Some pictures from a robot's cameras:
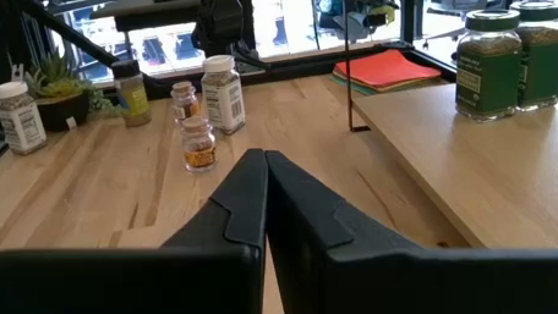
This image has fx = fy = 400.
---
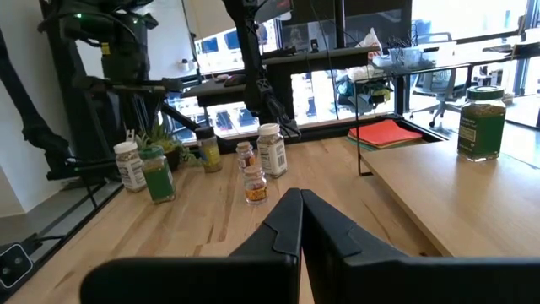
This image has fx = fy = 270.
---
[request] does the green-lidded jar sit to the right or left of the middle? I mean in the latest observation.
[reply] right
